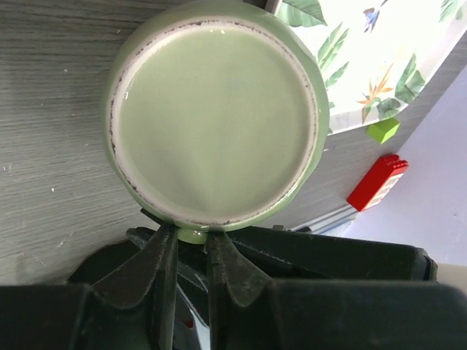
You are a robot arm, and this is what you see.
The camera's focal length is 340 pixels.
### Can you estimate how wide the pale green mug actually is in mm? Roughly is fine. Digits only.
76

### Estimate the camera's range to the pale green mug. Report lengths in mm. Roughly is fine. Digits only.
114

### Determine the distance from the pale green mug seen at (216, 108) to the leaf-print tray seen at (381, 39). Report lengths in mm. Roughly is fine. Digits only.
276

